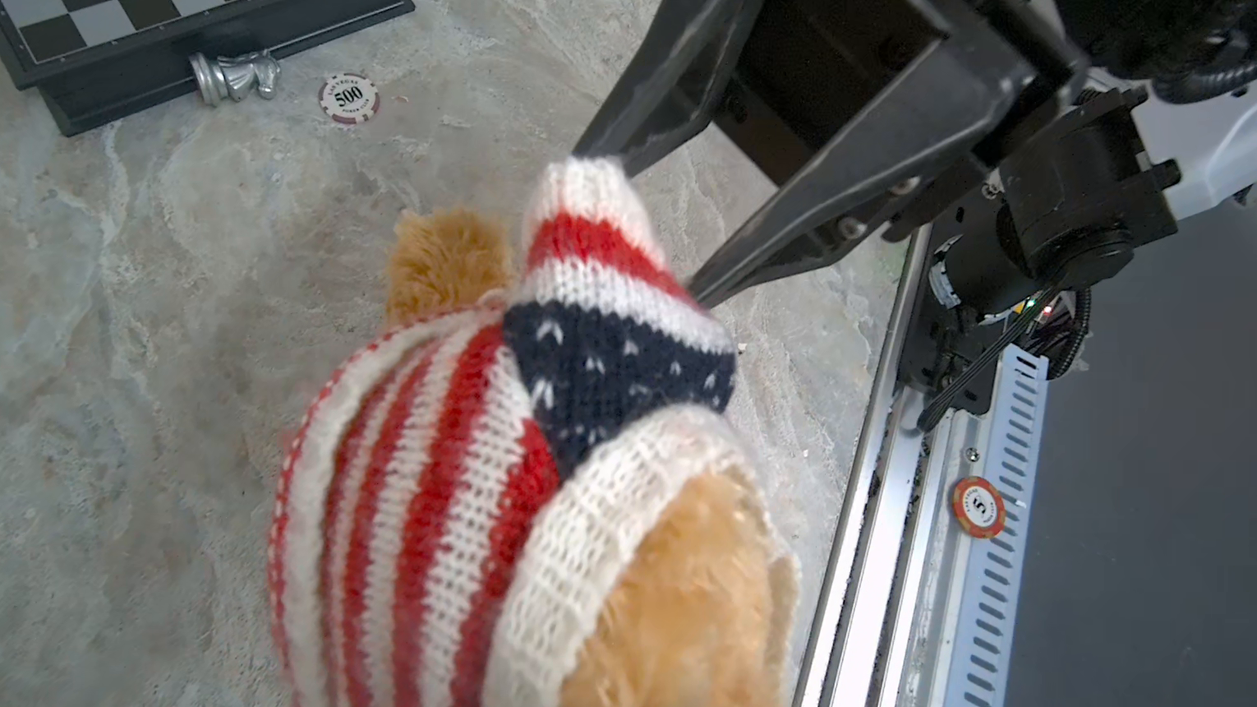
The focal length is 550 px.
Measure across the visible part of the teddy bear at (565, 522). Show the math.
True size ≈ 8.7 cm
Opposite edges: (268, 575), (759, 489)
Size in pixels = √((759 - 268)² + (575 - 489)²) = 498 px
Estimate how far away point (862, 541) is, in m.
0.377
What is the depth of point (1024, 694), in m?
0.359
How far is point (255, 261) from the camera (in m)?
0.355
